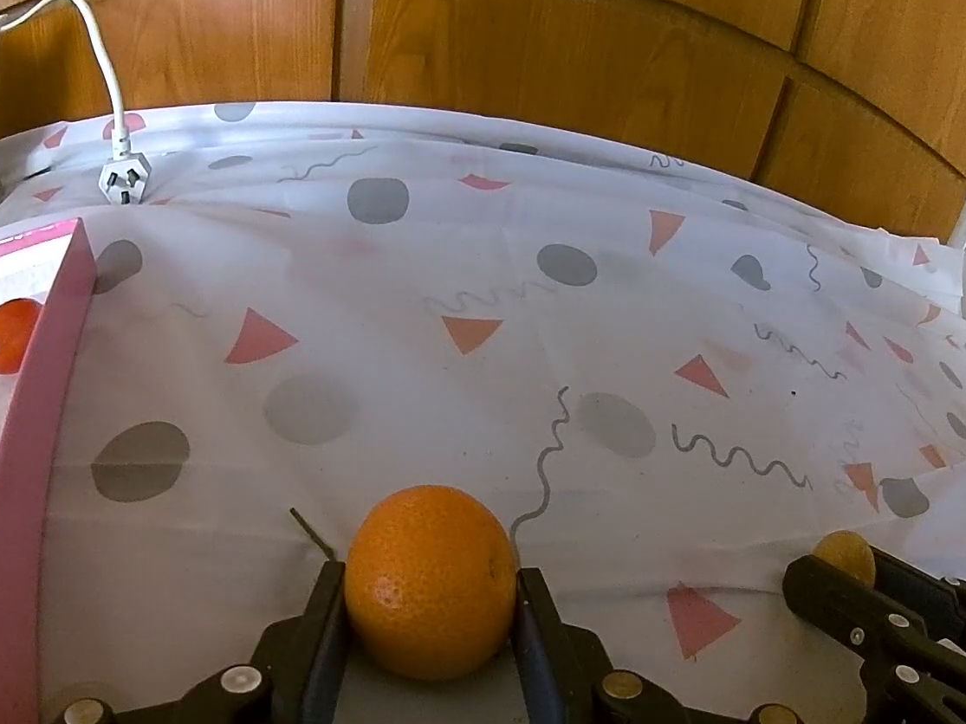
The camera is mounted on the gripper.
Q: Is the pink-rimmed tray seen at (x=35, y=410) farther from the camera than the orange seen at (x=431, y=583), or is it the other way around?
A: pink-rimmed tray
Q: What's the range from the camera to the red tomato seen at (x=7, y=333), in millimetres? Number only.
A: 136
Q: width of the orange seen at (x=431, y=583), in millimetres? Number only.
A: 35
